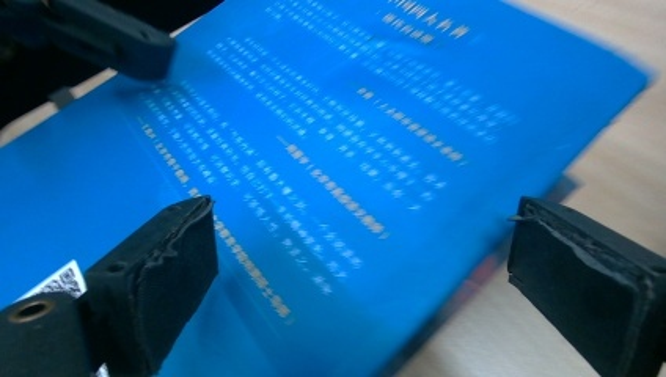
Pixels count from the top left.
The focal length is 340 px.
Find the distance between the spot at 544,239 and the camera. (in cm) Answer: I'd say 7.3 cm.
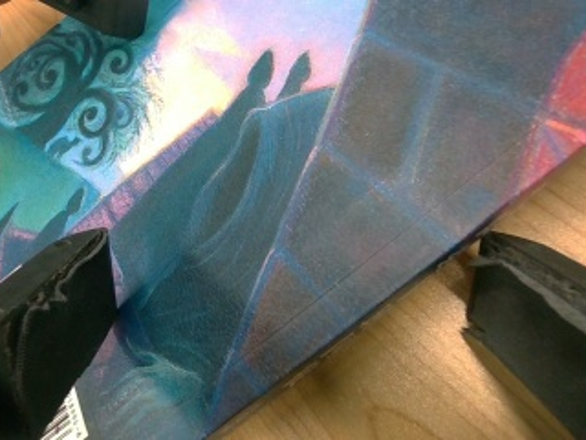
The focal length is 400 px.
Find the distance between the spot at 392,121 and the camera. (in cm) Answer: I'd say 8.6 cm.
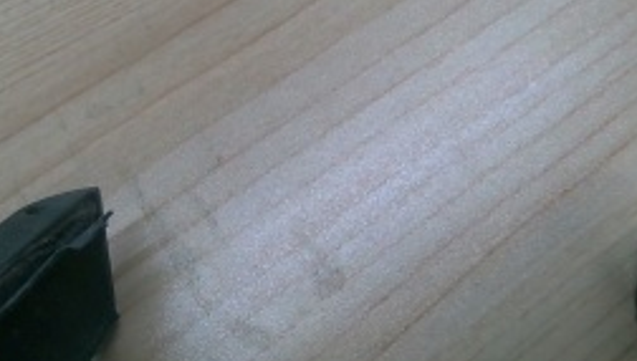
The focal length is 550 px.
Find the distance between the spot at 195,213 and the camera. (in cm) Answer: I'd say 10.4 cm.
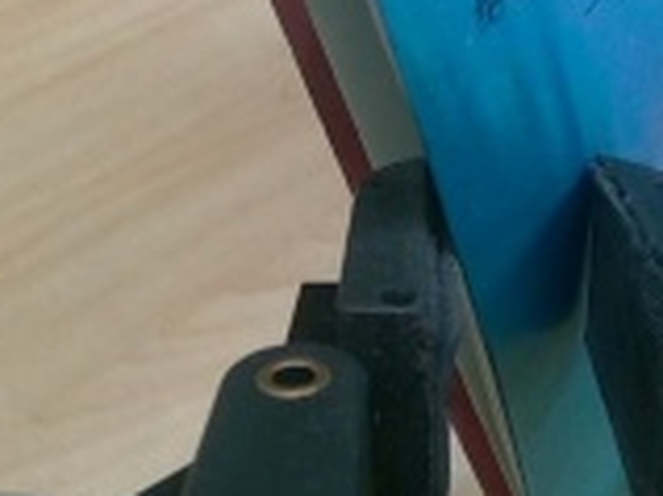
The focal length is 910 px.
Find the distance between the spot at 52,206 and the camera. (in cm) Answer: I'd say 28.6 cm.
